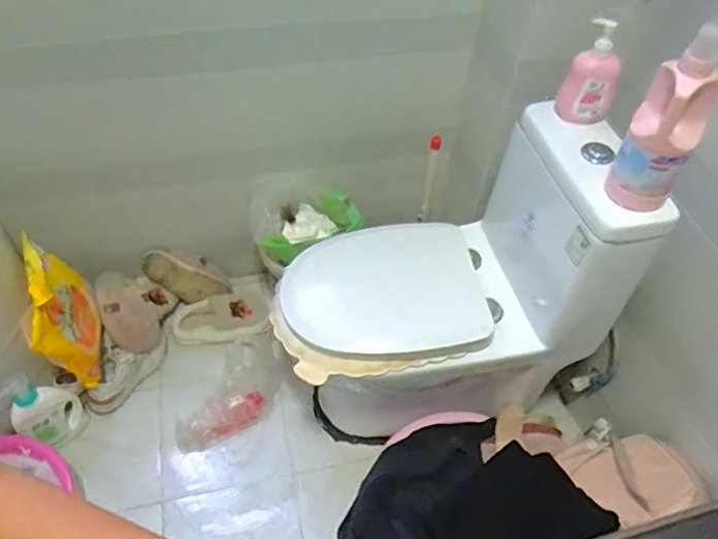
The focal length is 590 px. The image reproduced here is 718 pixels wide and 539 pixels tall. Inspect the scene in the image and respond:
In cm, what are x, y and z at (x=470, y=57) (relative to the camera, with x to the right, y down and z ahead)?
(24.0, -45.4, 127.6)

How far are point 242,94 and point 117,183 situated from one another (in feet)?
1.30

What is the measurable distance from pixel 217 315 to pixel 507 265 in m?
0.78

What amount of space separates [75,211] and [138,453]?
622mm

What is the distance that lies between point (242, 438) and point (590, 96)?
3.537 feet

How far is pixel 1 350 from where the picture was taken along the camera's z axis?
1.19 m

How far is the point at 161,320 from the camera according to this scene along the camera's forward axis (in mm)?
1539

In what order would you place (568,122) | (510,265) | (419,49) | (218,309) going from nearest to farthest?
(568,122)
(419,49)
(510,265)
(218,309)

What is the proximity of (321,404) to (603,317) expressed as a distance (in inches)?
26.22

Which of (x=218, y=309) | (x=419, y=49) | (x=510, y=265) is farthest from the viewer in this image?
(x=218, y=309)

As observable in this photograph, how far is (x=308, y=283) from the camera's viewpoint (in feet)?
4.29

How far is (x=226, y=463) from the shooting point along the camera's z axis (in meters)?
1.42

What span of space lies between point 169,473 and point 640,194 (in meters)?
1.17

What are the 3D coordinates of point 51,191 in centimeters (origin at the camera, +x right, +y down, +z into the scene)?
(-74.9, -19.0, 144.0)

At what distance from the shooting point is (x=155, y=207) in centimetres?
151.5

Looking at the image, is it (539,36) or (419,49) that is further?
(419,49)

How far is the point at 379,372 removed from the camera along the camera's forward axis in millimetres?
1144

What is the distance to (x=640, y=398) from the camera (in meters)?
1.26

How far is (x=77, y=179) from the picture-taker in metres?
1.42

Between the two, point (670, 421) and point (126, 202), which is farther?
point (126, 202)

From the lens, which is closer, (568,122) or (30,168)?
(568,122)

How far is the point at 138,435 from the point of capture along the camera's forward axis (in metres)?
1.45

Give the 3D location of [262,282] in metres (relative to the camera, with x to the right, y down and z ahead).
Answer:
(-0.286, 0.038, 1.760)
